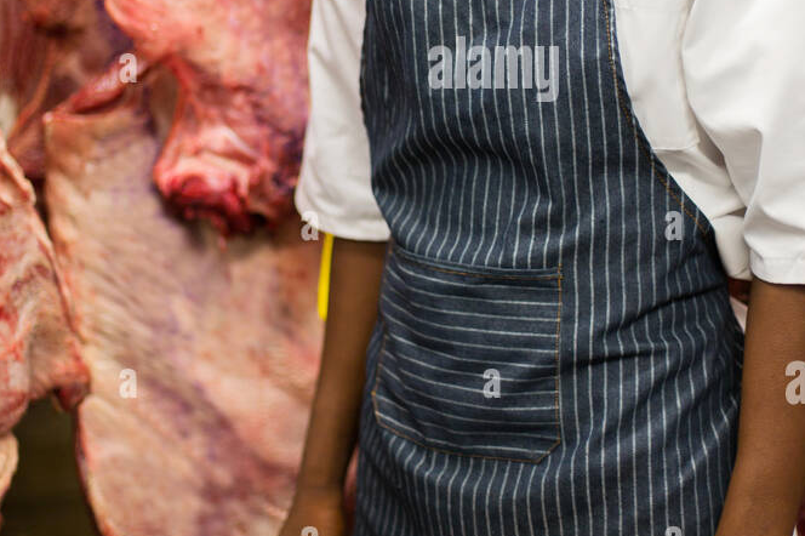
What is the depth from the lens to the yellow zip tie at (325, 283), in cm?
189.7
